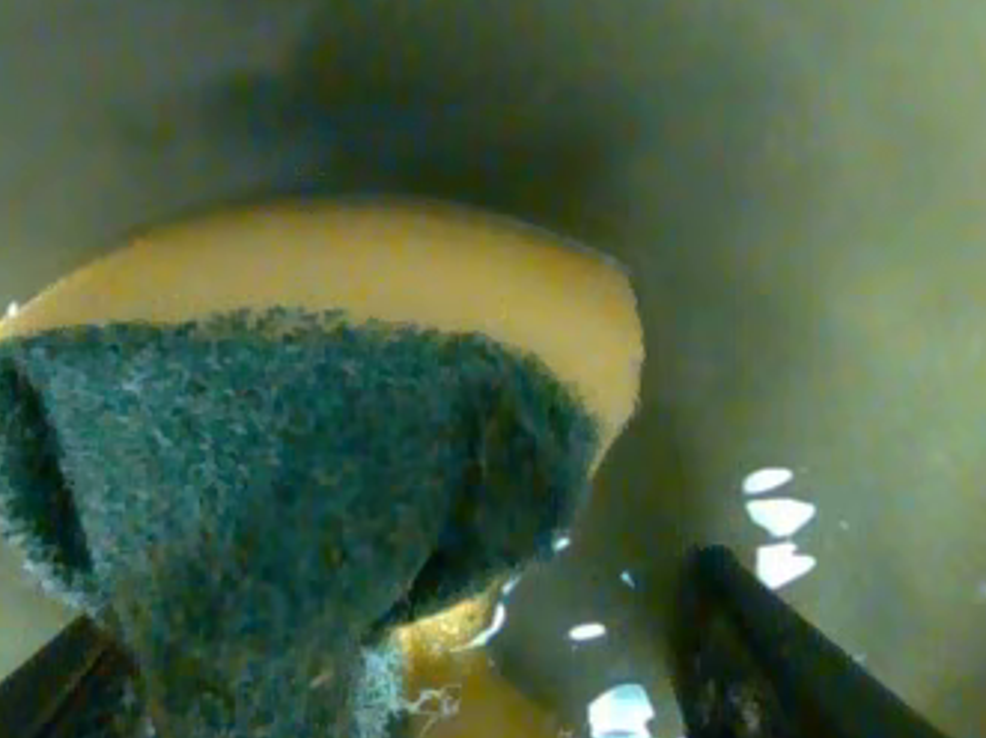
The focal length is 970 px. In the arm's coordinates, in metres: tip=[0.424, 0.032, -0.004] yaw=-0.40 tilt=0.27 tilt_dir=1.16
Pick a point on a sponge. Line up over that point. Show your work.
Sponge: pixel (290, 421)
Going straight down, the gripper lands at: (432, 603)
Error right in the image: about -0.009 m
Error up in the image: about 0.027 m
Image right, in the arm's axes = (cos(yaw), sin(yaw)) = (cos(-0.40), sin(-0.40)) = (0.921, -0.389)
Image up, in the arm's axes = (-sin(yaw), cos(yaw)) = (0.389, 0.921)
Move = error right * image right + error up * image up = -0.009 * (0.921, -0.389) + 0.027 * (0.389, 0.921) = (0.002, 0.028) m
Goal = tip + move = (0.424, 0.032) + (0.002, 0.028) = (0.426, 0.060) m
Distance to move = sqrt(0.002^2 + 0.028^2) = 0.028 m
Lined up before moving (within 0.02 m)? 0.028 >= 0.02, so no
